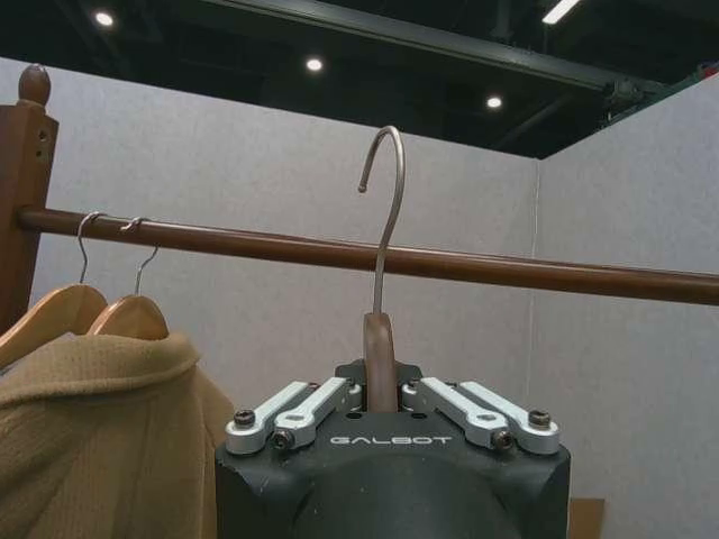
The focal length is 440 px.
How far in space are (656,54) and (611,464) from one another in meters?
3.016

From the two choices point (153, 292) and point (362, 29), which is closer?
point (153, 292)

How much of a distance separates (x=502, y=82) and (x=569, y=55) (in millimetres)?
557

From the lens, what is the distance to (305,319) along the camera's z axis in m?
1.944

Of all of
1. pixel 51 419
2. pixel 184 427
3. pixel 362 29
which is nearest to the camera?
pixel 51 419

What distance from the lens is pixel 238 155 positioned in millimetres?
1927

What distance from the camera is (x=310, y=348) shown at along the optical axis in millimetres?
1941

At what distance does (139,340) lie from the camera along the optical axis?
0.359 metres

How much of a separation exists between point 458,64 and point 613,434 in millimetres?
3154

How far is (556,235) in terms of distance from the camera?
2002mm

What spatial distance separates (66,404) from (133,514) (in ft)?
0.429

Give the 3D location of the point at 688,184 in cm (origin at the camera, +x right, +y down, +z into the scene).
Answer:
(106.1, -28.1, 138.8)

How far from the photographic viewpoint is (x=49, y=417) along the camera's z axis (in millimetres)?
294

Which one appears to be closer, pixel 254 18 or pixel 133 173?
pixel 133 173

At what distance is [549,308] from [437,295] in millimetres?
503

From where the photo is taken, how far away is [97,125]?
1.827 m

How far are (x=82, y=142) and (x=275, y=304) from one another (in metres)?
1.049

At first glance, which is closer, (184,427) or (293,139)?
(184,427)

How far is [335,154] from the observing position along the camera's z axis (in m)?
2.003

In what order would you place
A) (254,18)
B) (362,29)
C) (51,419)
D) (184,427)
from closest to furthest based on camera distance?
(51,419) < (184,427) < (254,18) < (362,29)

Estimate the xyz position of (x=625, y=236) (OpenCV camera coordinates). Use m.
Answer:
(0.999, -0.135, 1.613)

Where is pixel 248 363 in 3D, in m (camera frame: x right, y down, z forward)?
(-0.454, 0.389, 1.893)

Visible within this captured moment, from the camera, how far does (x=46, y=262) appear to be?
1711 mm
